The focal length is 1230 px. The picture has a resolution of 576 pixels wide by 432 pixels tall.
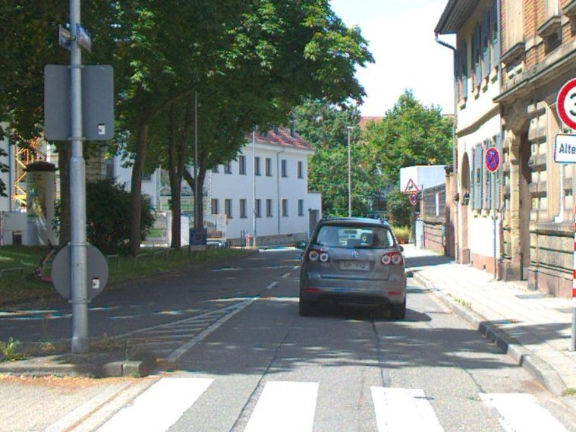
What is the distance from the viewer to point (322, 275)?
63.0 feet

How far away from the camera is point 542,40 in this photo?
24.7 meters

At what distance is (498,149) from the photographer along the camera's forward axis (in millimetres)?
31704

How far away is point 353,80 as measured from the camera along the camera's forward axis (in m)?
43.9

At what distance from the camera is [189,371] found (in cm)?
1259

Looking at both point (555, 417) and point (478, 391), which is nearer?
point (555, 417)

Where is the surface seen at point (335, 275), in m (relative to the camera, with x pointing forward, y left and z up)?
(19.12, -0.74, -0.88)

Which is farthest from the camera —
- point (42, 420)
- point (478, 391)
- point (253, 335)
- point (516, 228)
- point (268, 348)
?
point (516, 228)

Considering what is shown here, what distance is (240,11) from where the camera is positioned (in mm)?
36981

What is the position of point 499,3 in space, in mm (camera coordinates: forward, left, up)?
(30157, -5192, 4971)

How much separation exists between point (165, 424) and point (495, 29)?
24532 millimetres

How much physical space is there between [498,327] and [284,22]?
26.3 metres

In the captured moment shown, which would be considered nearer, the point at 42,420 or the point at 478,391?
the point at 42,420

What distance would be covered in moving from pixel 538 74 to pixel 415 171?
47473 millimetres

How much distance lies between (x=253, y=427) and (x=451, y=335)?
8.72 m

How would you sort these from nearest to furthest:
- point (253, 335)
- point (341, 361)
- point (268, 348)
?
1. point (341, 361)
2. point (268, 348)
3. point (253, 335)

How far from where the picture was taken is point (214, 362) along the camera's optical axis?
1342cm

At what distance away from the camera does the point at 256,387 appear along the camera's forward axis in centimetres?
1148

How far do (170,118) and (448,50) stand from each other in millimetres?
14855

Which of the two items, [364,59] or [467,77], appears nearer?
[467,77]

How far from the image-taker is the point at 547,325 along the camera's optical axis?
17.6 metres

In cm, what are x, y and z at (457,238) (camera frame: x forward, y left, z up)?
(4377, -604, -75)

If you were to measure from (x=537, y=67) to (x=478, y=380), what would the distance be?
47.6ft
